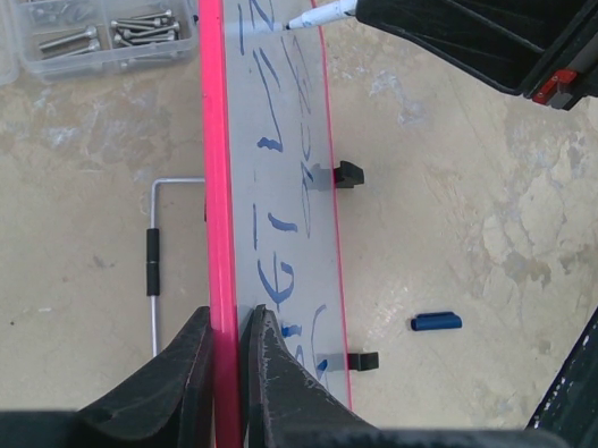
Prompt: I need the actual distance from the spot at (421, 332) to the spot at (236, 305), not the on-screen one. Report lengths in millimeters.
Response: approx. 329 millimetres

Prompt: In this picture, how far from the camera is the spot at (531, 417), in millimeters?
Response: approx. 429 millimetres

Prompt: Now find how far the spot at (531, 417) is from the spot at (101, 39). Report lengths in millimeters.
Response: approx. 487 millimetres

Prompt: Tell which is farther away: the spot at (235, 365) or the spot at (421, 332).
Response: the spot at (421, 332)

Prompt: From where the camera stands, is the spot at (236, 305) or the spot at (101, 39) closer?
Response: the spot at (236, 305)

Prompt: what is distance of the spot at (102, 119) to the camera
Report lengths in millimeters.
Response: approx. 389 millimetres

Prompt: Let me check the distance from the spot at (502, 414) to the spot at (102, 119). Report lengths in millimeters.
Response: approx. 419 millimetres

